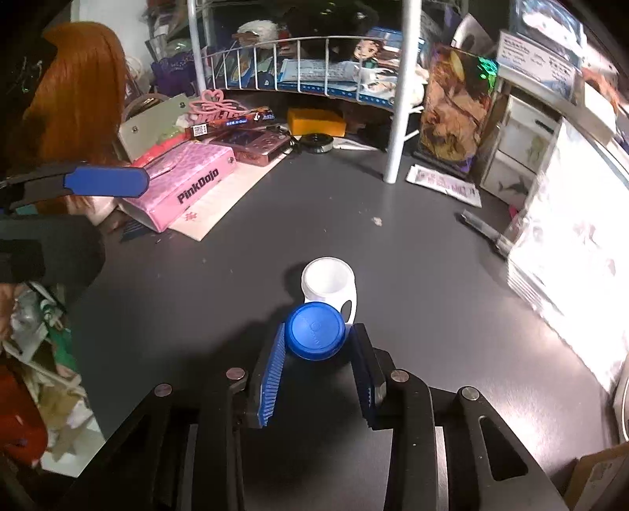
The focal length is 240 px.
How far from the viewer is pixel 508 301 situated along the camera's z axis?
0.137 metres

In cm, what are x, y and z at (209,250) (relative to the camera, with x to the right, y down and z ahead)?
(-7.9, -1.3, 17.2)

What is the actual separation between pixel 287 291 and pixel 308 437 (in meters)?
0.087

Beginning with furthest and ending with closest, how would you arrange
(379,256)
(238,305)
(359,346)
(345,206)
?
(345,206), (379,256), (238,305), (359,346)

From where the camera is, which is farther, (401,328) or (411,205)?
(411,205)

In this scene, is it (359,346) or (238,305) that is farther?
(238,305)

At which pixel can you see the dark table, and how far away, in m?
(433, 315), 0.136 m

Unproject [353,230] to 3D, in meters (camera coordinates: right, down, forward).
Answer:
(0.030, -0.029, 0.182)

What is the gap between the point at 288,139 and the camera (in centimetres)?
25.4

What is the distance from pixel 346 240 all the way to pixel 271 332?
94 mm

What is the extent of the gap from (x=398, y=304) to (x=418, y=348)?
0.099 ft

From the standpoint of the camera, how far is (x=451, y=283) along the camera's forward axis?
0.492ft

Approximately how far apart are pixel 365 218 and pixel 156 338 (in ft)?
0.585

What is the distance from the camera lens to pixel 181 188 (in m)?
0.182

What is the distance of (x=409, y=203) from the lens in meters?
0.204

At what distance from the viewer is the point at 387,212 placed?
0.643 ft

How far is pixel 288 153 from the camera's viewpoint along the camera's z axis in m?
0.265

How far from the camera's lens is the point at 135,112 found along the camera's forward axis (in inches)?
9.62
